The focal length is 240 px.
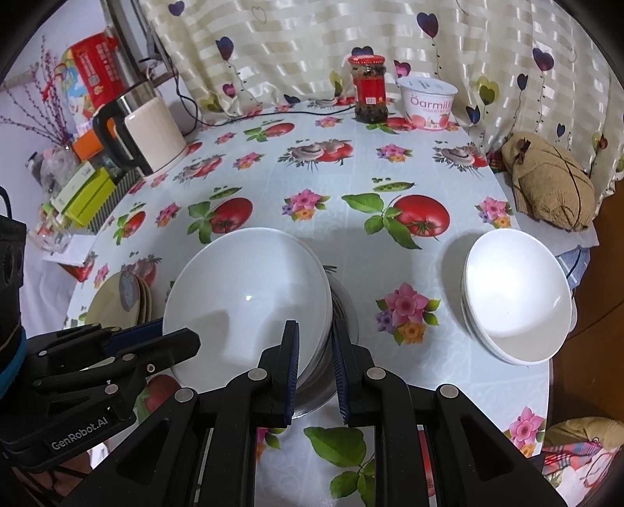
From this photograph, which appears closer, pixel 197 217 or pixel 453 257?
pixel 453 257

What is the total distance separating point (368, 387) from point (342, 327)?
0.041m

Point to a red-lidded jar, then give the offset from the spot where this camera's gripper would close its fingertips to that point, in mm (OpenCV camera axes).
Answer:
(369, 90), offset (100, -342, 200)

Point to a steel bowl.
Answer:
[343, 312]

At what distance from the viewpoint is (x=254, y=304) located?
6.85 inches

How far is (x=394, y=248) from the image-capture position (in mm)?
232

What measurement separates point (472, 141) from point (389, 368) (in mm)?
389

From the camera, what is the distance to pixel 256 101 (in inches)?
19.72

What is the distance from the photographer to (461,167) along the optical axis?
0.932 feet

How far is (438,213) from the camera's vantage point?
0.803 feet

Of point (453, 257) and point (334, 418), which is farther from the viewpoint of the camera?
point (453, 257)

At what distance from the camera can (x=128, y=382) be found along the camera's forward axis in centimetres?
7.5

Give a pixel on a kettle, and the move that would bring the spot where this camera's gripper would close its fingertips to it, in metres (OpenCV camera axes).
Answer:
(144,133), offset (-0.364, -0.325, 0.242)

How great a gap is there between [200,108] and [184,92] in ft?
0.234

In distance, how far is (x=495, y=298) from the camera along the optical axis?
0.169 metres

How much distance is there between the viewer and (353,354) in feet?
0.301

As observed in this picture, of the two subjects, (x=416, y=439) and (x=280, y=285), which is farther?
(x=280, y=285)

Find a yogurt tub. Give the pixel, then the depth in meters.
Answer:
(429, 103), 0.303 meters

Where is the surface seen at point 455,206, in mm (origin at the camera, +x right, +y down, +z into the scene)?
(174, -71, 245)

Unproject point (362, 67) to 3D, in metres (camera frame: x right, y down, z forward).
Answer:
(0.086, -0.330, 0.292)

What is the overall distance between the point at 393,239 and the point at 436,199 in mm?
88
